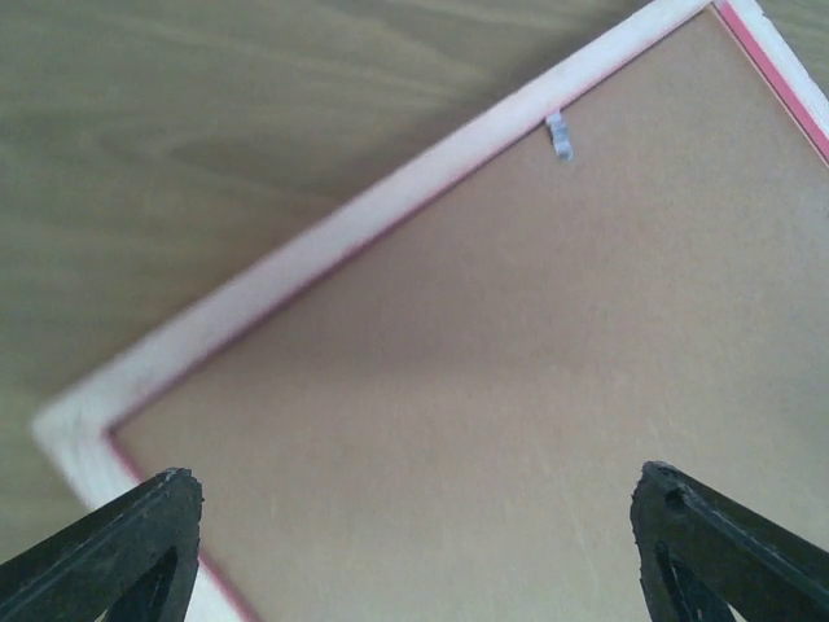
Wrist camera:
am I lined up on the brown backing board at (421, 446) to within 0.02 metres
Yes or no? No.
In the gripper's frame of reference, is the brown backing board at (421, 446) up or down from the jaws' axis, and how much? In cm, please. 5.4 centimetres down.
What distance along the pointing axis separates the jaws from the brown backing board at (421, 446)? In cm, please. About 7.9 centimetres.
